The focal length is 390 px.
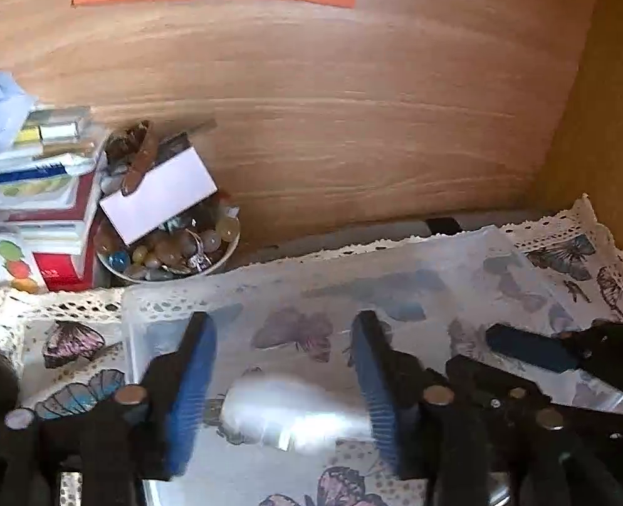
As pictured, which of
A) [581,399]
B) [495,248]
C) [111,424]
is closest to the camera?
[111,424]

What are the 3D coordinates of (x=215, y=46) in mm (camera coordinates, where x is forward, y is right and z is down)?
(241, -68, -148)

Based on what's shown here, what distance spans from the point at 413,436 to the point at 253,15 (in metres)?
0.270

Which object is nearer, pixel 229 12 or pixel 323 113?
pixel 229 12

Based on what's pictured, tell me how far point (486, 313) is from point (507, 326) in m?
0.111

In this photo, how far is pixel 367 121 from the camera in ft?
1.067

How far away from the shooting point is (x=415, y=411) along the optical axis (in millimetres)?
75

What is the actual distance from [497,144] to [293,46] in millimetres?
263

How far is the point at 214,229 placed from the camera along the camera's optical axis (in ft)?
0.869

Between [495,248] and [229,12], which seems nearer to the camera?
[229,12]

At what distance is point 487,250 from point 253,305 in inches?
9.46

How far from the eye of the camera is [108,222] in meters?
0.228

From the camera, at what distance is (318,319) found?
0.275 m

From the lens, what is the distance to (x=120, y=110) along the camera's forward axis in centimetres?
24.7

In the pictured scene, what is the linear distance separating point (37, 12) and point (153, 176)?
0.153 meters

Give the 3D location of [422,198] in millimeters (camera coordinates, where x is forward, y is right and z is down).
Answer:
(407, 123, -59)

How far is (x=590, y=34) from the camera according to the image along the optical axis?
12.24 inches

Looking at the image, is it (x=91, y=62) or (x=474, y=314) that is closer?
(x=91, y=62)

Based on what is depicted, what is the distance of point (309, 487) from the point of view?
18.2cm

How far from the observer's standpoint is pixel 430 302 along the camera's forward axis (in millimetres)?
303

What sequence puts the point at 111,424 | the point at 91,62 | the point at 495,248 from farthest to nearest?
the point at 495,248
the point at 91,62
the point at 111,424

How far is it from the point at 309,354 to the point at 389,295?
8.8 centimetres

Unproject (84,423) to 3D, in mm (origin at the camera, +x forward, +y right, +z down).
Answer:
(65, -47, 37)
